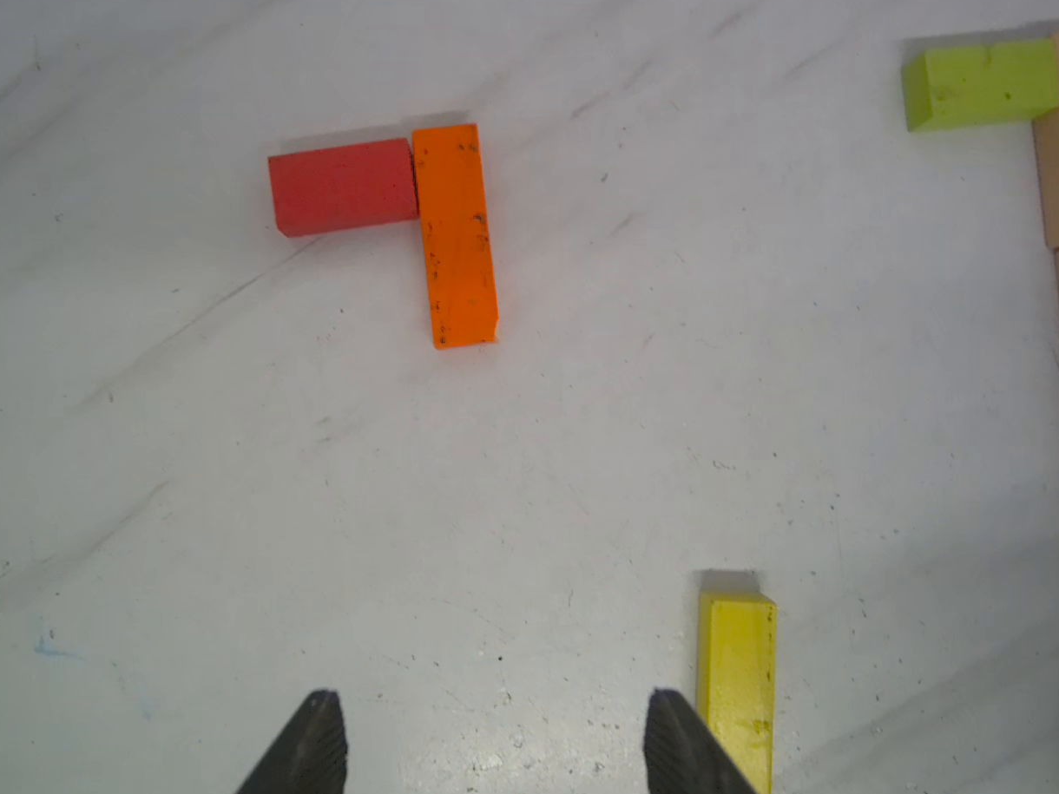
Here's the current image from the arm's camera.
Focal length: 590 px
the orange block at column 449, row 147 end-to-end length (inches)	3
longest extent of the red block at column 351, row 186 (inches)	2
the orange block at column 449, row 147_width (inches)	1
